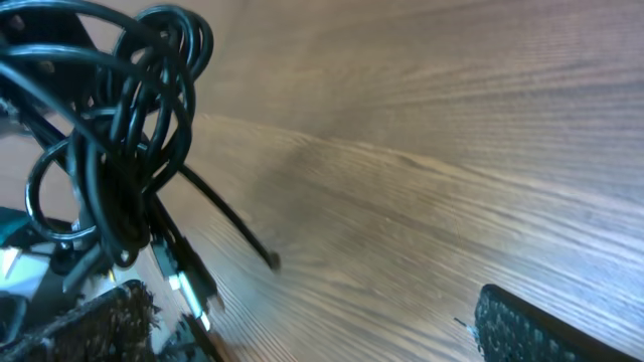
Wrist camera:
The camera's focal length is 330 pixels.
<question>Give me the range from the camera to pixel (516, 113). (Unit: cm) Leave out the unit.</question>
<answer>32.4</answer>
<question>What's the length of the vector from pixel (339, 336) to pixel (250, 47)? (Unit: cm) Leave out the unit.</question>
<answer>69.8</answer>
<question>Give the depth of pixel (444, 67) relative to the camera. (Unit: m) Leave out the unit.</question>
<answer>0.401</answer>
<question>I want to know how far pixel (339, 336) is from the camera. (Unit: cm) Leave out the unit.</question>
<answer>36.7</answer>
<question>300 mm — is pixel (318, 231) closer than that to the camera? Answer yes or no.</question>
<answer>no</answer>
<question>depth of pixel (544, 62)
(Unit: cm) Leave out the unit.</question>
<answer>32.3</answer>
